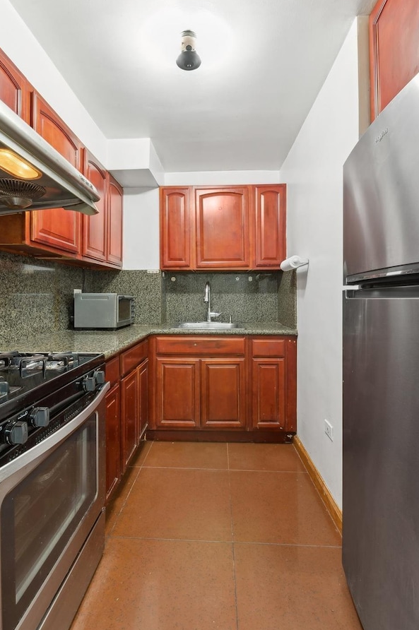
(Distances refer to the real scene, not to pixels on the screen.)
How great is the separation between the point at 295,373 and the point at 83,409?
1.80 metres

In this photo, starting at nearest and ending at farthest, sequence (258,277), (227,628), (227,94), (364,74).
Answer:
1. (227,628)
2. (364,74)
3. (227,94)
4. (258,277)

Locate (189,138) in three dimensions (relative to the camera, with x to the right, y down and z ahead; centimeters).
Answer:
(-16, -139, 243)

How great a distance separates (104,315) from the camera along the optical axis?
2335 millimetres

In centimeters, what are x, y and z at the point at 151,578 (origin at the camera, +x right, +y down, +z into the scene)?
(-24, 109, 129)

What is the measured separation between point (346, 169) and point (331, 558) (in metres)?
1.64

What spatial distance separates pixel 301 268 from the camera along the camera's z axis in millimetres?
2279

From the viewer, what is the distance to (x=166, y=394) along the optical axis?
258 centimetres

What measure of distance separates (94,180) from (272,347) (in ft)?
6.06

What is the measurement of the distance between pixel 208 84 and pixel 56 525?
224 cm

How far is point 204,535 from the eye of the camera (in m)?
1.54

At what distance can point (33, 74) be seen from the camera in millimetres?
1496

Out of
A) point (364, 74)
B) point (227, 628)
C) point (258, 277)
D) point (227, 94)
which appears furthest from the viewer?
point (258, 277)

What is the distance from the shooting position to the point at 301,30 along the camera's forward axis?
1444 millimetres

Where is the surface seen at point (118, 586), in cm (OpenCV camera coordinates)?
(-37, 109, 126)

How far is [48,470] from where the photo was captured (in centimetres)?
98

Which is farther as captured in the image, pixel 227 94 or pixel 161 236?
pixel 161 236

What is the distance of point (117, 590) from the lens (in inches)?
49.0

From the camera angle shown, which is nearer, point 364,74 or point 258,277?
point 364,74

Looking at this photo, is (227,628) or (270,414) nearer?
(227,628)

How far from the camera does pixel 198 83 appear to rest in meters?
1.81

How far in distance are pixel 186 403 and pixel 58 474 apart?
1578 millimetres

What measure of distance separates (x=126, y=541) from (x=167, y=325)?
1.89 meters
